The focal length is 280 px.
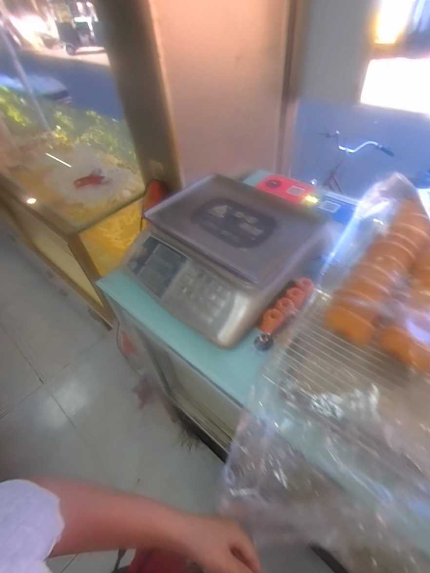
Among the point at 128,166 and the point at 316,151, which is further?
the point at 316,151

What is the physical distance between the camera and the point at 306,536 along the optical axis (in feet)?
1.133

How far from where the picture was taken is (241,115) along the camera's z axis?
75.8 centimetres

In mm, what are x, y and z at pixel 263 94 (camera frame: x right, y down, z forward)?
(129, -519, 765)

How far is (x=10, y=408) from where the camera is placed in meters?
1.218

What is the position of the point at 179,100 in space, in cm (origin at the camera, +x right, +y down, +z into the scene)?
(-7.5, -39.0, 59.5)

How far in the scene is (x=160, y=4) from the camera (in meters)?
0.473

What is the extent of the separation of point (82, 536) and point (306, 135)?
6.173ft

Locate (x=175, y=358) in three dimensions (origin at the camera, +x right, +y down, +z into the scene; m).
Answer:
(-0.117, 0.214, 0.845)

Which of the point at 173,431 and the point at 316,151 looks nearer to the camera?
the point at 173,431

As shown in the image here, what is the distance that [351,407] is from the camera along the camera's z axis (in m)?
0.361

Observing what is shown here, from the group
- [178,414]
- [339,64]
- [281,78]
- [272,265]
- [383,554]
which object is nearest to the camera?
[383,554]

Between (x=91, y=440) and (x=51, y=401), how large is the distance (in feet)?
0.871

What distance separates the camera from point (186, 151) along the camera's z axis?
680 millimetres

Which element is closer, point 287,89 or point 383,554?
point 383,554

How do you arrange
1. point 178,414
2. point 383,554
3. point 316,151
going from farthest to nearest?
point 316,151 > point 178,414 > point 383,554

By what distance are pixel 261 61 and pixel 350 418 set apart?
806mm

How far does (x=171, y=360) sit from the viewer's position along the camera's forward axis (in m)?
0.856

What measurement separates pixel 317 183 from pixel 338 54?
2.172ft

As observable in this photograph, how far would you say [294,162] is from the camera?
5.708 feet

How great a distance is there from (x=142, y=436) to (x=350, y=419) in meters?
1.089

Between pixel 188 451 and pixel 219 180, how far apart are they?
108.5cm

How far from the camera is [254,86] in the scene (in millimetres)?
734
